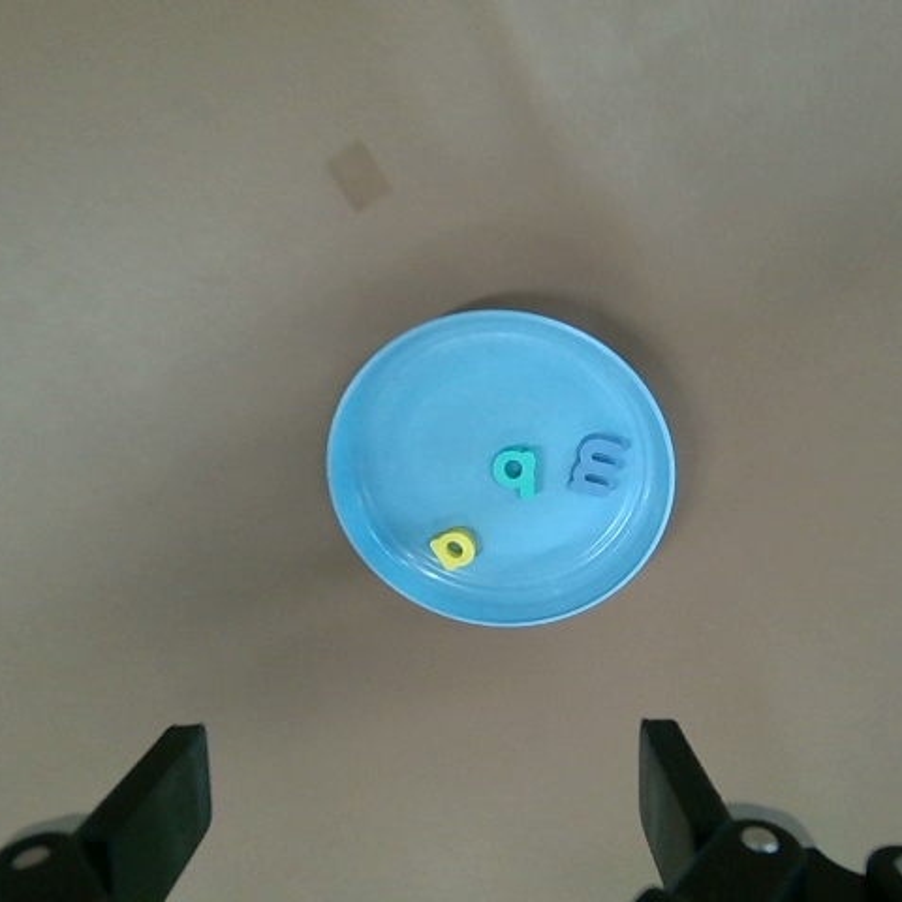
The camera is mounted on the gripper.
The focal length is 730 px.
**How far are the pincers' tips from the blue plate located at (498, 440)?**
27 cm

